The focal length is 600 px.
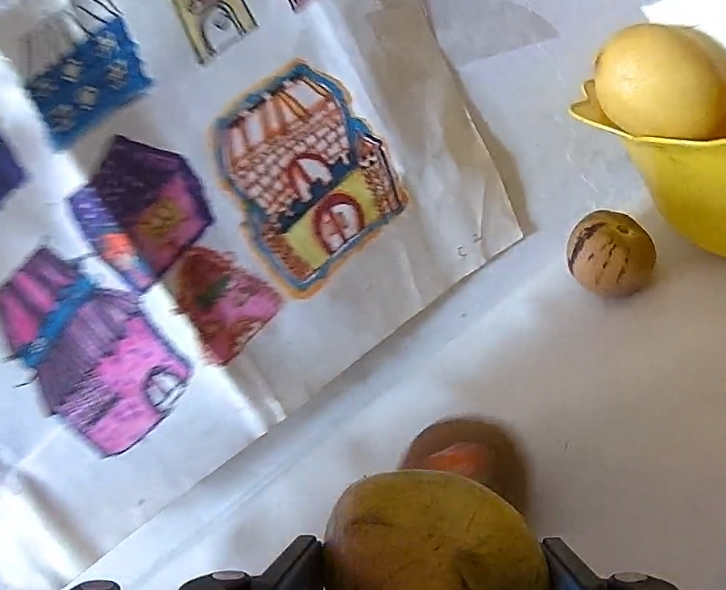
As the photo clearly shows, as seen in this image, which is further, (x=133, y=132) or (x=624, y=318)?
(x=624, y=318)

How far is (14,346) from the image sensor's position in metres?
0.268

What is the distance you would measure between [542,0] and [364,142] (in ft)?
0.474

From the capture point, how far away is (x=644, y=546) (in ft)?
0.638

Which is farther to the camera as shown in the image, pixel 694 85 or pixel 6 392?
pixel 6 392

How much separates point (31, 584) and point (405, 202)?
304 millimetres

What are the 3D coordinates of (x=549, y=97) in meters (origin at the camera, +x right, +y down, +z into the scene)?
(0.109, -0.124, 0.343)

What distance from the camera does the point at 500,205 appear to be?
1.149 feet

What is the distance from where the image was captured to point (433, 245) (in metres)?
0.340

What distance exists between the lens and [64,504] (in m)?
0.292

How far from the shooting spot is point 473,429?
0.861ft

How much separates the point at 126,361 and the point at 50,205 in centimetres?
8.9

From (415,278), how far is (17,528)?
27.2cm

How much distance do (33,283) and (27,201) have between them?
0.040 metres

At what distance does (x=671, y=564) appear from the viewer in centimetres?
18.2

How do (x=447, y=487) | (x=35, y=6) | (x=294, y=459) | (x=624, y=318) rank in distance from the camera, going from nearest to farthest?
(x=447, y=487), (x=35, y=6), (x=624, y=318), (x=294, y=459)

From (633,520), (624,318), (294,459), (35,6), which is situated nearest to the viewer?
(633,520)

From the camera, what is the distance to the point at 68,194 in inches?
10.15

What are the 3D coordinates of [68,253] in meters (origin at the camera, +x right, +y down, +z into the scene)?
(-0.142, -0.025, 0.267)

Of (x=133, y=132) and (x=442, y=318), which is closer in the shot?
(x=133, y=132)

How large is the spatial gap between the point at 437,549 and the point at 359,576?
0.055 ft

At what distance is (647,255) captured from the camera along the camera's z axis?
295mm

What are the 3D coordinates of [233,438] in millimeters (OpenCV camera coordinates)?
(-71, 76, 316)
